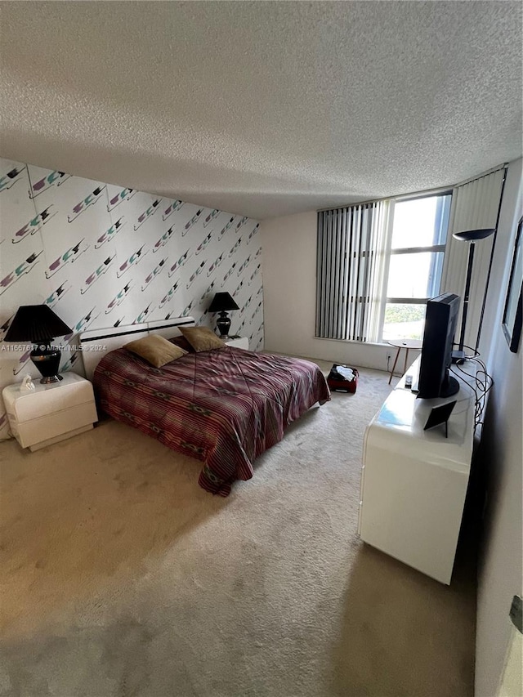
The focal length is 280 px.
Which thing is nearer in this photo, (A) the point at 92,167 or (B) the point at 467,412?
(B) the point at 467,412

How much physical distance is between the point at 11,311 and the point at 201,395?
188cm

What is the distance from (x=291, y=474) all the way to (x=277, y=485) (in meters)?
0.16

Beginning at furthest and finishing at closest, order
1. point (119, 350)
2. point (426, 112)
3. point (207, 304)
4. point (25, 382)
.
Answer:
point (207, 304), point (119, 350), point (25, 382), point (426, 112)

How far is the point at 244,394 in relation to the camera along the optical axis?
219 centimetres

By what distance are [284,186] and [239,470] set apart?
9.60 feet

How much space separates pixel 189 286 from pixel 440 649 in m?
3.89

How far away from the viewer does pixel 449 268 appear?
326 centimetres

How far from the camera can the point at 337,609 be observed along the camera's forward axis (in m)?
1.19

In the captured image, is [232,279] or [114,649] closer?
[114,649]

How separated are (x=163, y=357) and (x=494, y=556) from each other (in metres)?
2.72

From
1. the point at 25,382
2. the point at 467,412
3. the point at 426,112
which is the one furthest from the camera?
the point at 25,382

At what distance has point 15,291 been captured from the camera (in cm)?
246

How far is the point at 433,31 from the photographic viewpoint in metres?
1.15

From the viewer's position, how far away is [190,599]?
1.23 m

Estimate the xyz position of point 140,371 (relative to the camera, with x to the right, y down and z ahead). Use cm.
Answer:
(-115, 22, 267)

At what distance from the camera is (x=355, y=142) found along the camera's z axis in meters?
2.11

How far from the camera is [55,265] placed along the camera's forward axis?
2.68m

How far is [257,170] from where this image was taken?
2605mm

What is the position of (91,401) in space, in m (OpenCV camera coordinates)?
(-1.57, 0.49, 2.58)

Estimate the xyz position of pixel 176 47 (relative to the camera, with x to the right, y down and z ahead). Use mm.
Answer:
(-364, -1295, 1206)

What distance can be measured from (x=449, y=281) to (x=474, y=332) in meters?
0.66

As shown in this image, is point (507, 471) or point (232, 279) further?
point (232, 279)
